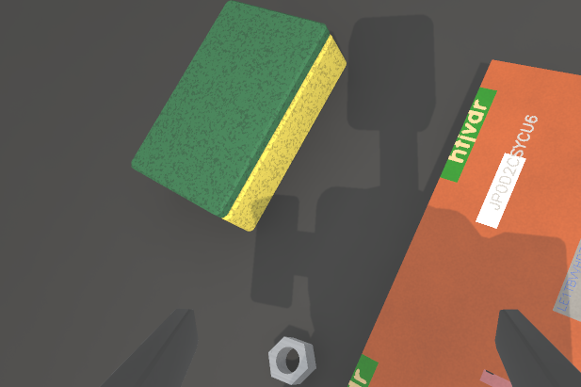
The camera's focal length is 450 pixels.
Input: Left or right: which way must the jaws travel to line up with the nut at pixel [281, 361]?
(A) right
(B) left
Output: B
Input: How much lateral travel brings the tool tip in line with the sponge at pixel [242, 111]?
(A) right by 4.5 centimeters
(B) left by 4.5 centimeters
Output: B
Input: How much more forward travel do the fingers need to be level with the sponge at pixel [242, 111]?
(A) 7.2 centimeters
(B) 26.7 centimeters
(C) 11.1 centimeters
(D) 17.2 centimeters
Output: C
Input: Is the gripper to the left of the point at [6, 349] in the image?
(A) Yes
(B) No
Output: B
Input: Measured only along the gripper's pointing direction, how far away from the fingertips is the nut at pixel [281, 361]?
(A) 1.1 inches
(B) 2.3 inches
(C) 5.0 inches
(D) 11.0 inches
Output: B
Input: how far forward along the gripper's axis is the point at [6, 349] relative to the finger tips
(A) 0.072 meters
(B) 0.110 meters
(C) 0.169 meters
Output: B
